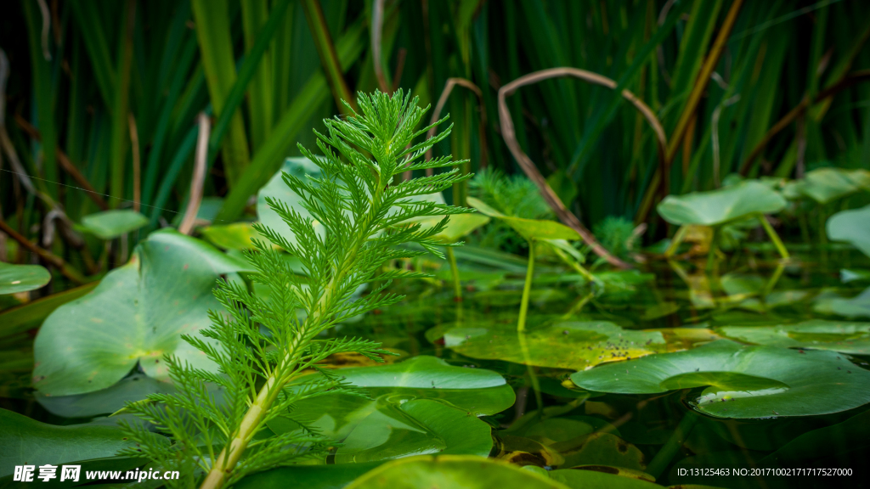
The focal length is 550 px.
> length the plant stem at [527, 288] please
88mm
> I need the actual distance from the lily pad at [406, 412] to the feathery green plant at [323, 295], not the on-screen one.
96mm
